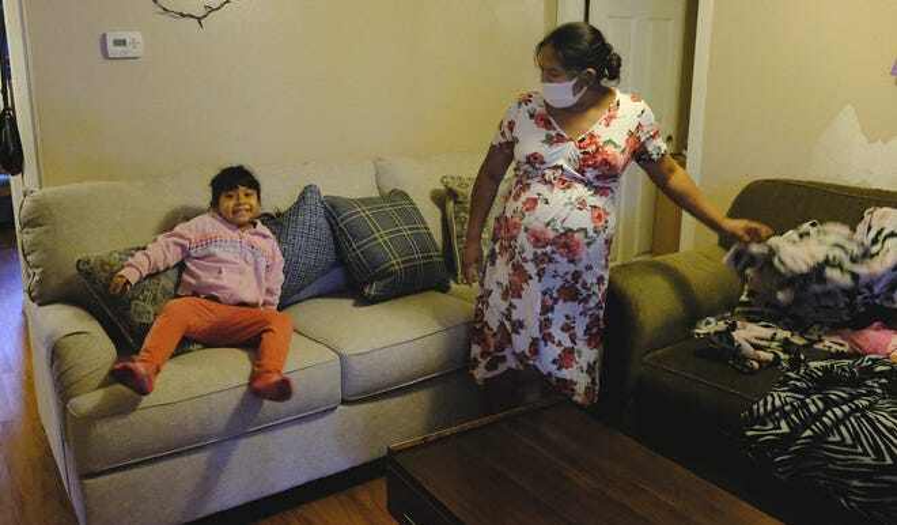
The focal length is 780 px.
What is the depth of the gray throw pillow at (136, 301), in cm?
212.9
